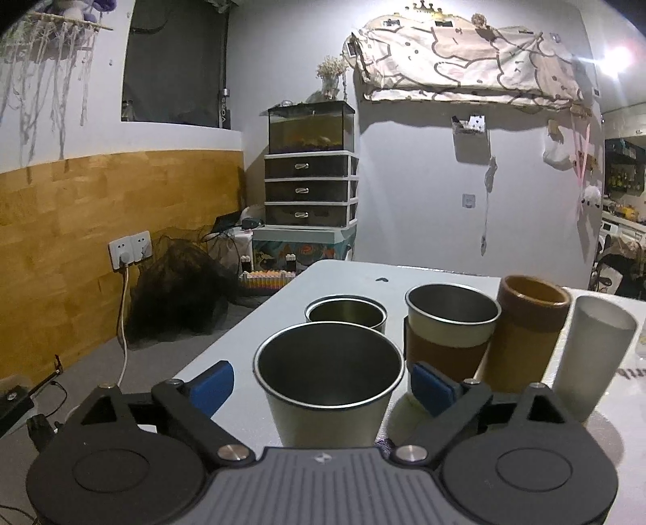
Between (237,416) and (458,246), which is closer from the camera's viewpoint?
(237,416)

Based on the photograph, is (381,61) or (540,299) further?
(381,61)

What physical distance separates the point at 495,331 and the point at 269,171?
1031mm

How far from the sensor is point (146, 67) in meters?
0.713

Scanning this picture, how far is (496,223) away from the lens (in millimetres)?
1053

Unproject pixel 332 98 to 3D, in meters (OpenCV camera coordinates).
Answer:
(0.040, -0.774, 1.006)

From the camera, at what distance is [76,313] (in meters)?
0.624

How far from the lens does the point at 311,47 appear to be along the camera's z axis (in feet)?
3.295

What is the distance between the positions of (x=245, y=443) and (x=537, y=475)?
8.98 inches

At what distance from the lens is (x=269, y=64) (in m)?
1.086

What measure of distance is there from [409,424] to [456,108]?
1175mm

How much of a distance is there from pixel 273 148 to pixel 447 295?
102.5 cm

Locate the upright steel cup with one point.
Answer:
[328, 387]

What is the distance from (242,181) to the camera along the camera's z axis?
4.353 feet

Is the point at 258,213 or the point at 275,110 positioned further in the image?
the point at 258,213

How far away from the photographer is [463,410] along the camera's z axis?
7.8 cm

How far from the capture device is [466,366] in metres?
0.220

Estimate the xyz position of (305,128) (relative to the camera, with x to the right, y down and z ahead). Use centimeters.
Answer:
(-6.4, -62.6, 101.0)
